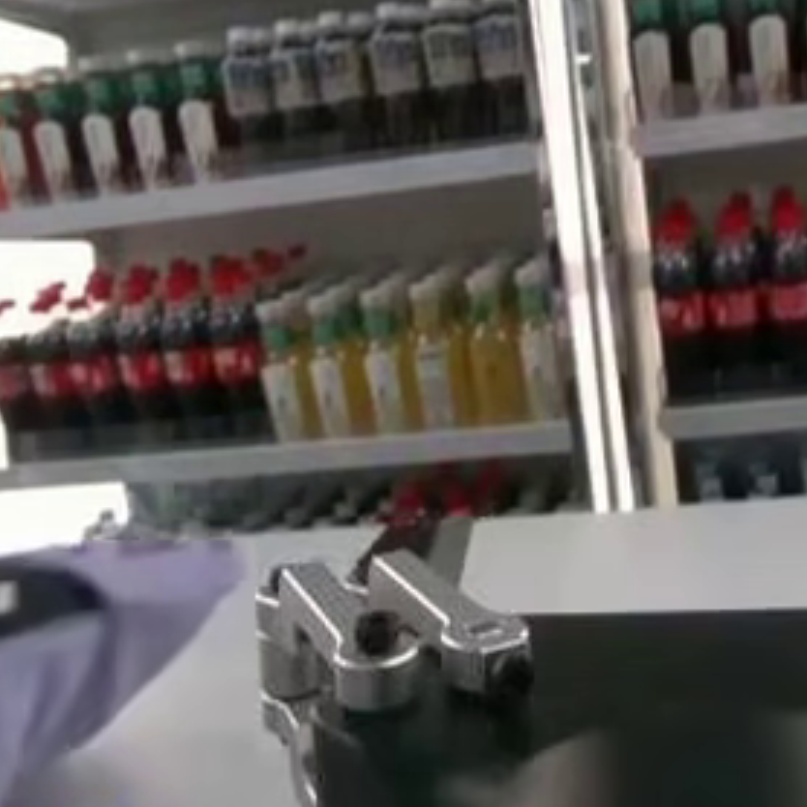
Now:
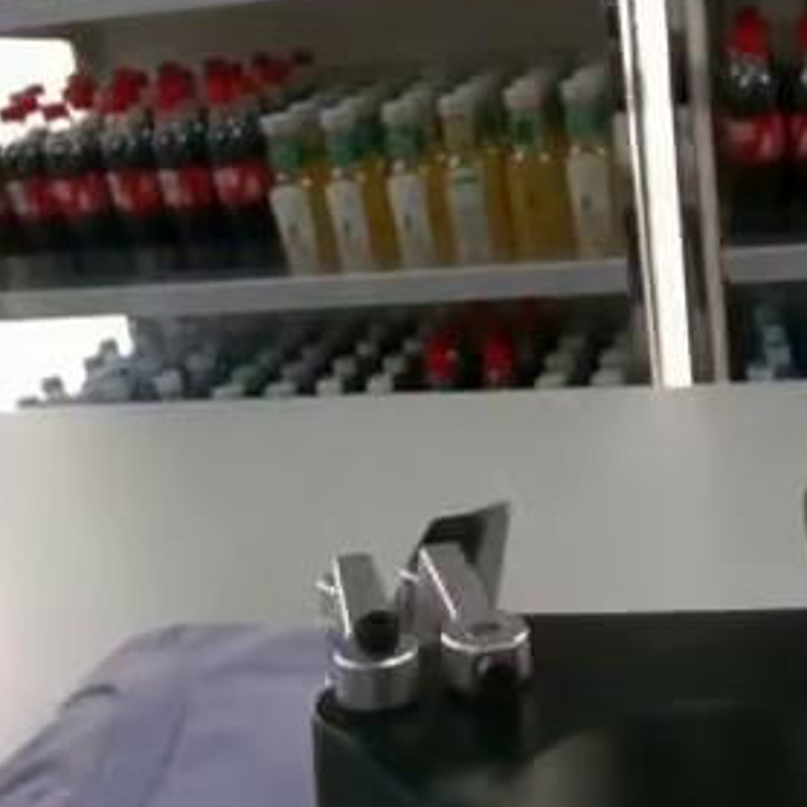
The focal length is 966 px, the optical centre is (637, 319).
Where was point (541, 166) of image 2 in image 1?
[498, 342]
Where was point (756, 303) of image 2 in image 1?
[697, 459]
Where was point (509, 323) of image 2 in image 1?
[473, 483]
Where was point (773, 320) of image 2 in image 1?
[711, 474]
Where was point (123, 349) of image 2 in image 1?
[119, 518]
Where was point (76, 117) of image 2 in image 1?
[96, 308]
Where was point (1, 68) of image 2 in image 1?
[32, 268]
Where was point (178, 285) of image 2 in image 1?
[176, 454]
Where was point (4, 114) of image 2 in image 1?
[32, 307]
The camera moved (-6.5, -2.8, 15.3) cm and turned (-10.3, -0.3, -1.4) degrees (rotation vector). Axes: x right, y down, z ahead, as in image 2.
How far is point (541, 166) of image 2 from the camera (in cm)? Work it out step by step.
Same point in image 1: (498, 342)
Lens distortion: small
Without the rotation = (498, 342) rotated by (10.3, 0.3, 1.4) degrees = (503, 164)
Shift in x = 503 - 541 = -38 px
Pixels from centre = 503 - 637 = -134 px
Depth = (focal length * move right - pixels from centre * move ahead) / shift = (966 * (-6.5) - (-134) * 15.3) / (-38) = (-6279 - (-2050.2)) / (-38) = -4228.8 / (-38) = 111.3 cm
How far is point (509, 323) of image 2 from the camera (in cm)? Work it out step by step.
Same point in image 1: (473, 483)
Lens distortion: small
Without the rotation = (473, 483) rotated by (10.3, 0.3, 1.4) degrees = (479, 304)
Shift in x = 479 - 509 = -30 px
Pixels from centre = 479 - 637 = -158 px
Depth = (focal length * move right - pixels from centre * move ahead) / shift = (966 * (-6.5) - (-158) * 15.3) / (-30) = (-6279 - (-2417.4)) / (-30) = -3861.6 / (-30) = 128.7 cm
